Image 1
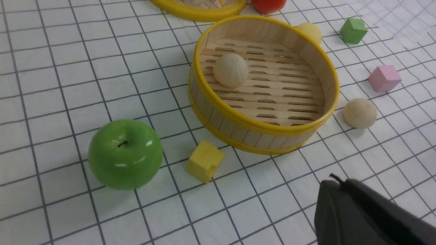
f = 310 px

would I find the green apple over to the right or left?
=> left
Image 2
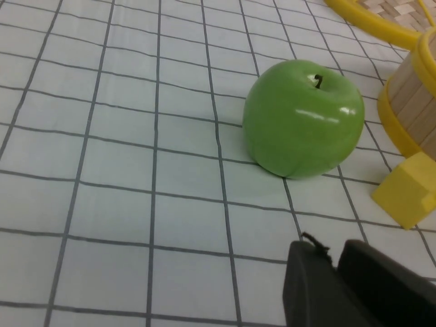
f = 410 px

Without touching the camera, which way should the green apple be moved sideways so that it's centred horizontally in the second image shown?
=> left
